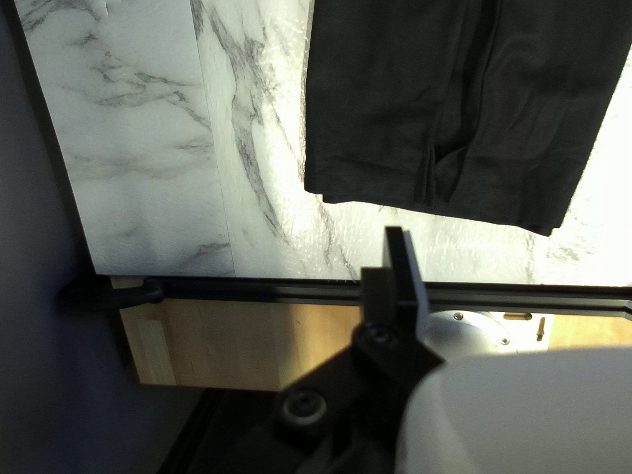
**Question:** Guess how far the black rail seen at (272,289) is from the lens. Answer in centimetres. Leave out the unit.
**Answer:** 49.5

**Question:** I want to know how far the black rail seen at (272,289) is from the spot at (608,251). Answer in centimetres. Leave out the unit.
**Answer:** 32.2

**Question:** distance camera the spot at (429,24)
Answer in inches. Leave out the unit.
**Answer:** 14.5

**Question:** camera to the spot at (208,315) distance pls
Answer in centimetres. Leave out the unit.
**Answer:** 54.6

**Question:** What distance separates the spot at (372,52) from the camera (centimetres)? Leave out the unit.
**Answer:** 38.3

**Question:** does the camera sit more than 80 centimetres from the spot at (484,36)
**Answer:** no

